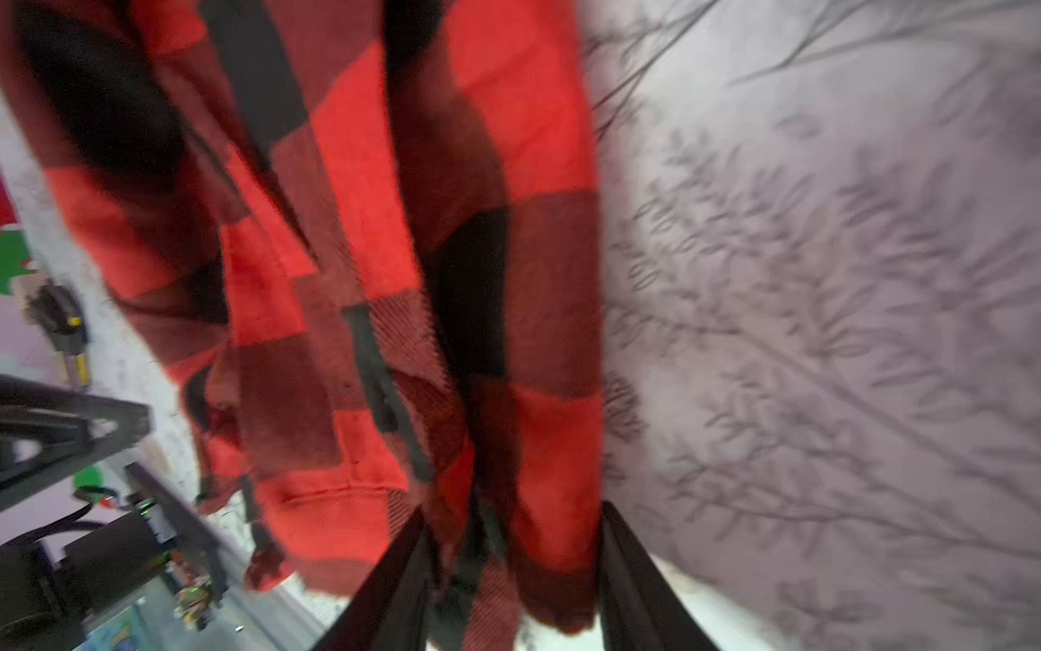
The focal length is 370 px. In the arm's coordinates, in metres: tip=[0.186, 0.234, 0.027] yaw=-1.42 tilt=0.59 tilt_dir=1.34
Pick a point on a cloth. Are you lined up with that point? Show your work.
Cloth: at (320, 172)
Where the gripper would land: (510, 526)
Offset right in the picture ≈ -0.044 m
Offset up in the picture ≈ 0.082 m
Picture right, in the arm's axes = (cos(yaw), sin(yaw)) = (cos(-1.42), sin(-1.42)) = (0.150, -0.989)
Picture up, in the arm's axes = (-sin(yaw), cos(yaw)) = (0.989, 0.150)
Move = offset right × picture right + offset up × picture up = -0.044 × (0.150, -0.989) + 0.082 × (0.989, 0.150) = (0.074, 0.056) m
Target = tip + move = (0.186, 0.234) + (0.074, 0.056) = (0.260, 0.290) m
Length of the move = √(0.074² + 0.056²) = 0.093 m
Lined up (within 0.02 m)? 0.093 ≥ 0.02, so no
